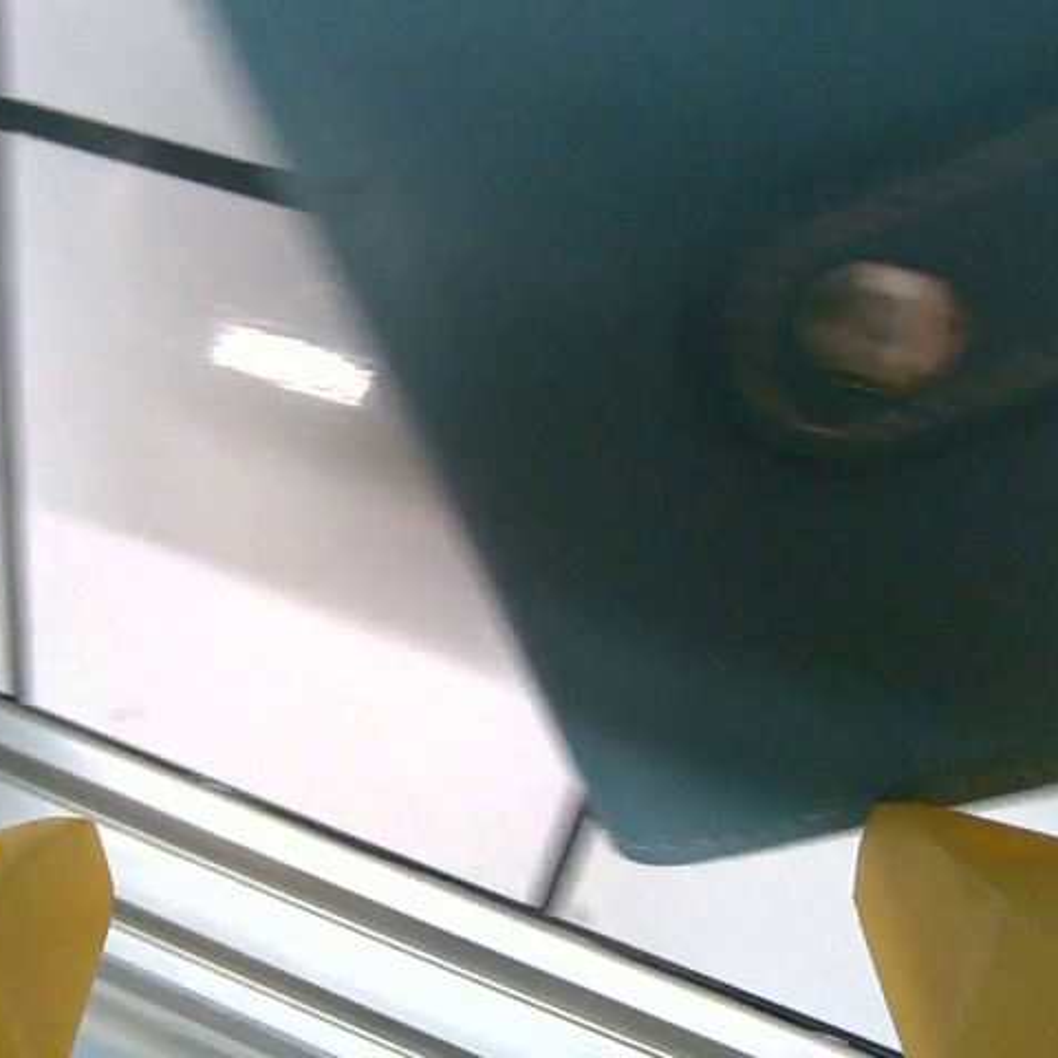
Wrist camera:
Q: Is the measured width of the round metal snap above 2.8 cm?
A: no
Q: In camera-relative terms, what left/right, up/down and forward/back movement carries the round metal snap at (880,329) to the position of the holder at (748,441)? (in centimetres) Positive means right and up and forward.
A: (-1.1, -1.0, +0.8)
